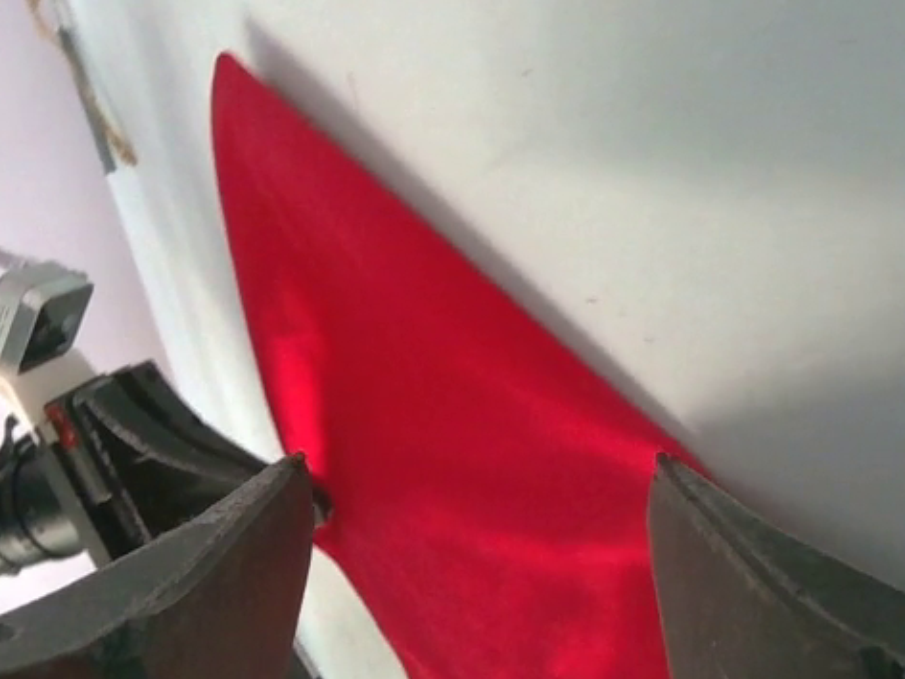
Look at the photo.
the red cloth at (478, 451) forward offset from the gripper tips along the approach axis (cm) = 4
